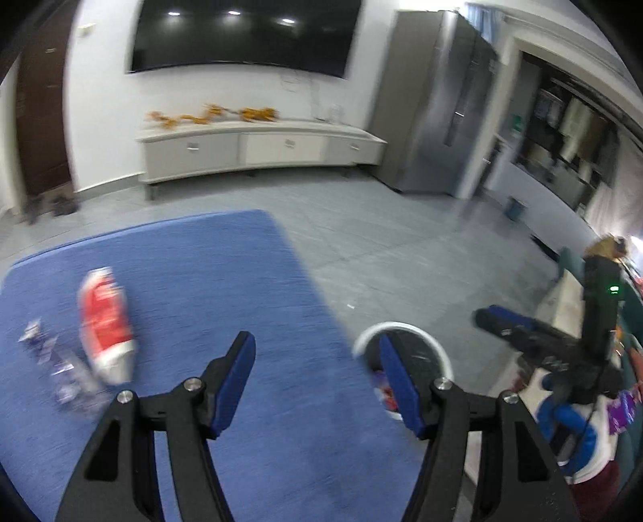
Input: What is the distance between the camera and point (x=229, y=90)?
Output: ~1.22 meters
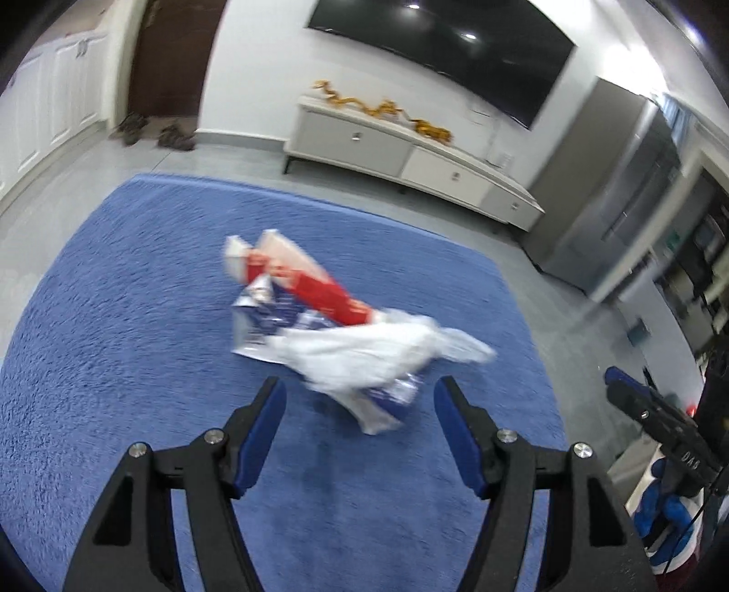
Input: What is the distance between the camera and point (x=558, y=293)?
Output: ~1.72 meters
